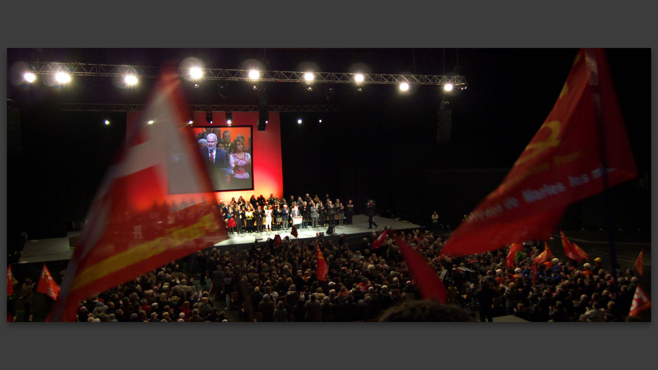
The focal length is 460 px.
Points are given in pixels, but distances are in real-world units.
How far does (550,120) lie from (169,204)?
157 inches

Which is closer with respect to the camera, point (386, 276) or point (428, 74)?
point (386, 276)

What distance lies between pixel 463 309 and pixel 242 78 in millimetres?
8338

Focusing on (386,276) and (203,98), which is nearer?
(386,276)

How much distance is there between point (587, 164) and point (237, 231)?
14.9 metres

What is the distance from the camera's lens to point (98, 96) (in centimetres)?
1817

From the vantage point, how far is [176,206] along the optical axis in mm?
3959

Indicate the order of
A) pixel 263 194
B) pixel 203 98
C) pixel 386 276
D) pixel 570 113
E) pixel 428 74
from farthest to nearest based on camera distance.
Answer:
pixel 263 194 → pixel 203 98 → pixel 428 74 → pixel 386 276 → pixel 570 113

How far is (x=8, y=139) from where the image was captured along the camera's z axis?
1058 cm

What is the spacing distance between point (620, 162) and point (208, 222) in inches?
168

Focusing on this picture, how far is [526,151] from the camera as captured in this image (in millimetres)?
4805

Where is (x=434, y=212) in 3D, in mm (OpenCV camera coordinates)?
(4273, 1136, 18641)

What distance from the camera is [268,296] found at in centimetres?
872

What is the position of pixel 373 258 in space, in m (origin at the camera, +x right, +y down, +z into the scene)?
(1.23, 2.03, 12.71)

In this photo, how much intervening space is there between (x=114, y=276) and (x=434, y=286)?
153 inches

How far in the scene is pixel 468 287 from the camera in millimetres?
10023

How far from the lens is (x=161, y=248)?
382 centimetres

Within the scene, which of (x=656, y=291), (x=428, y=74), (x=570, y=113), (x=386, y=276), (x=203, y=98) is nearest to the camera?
(x=570, y=113)

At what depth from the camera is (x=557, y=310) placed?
26.0 ft

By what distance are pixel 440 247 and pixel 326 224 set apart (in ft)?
23.9

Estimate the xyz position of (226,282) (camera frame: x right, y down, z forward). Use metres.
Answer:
(-2.43, 2.30, 10.81)

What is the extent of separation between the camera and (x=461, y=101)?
16.3m

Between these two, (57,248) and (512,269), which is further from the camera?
(57,248)
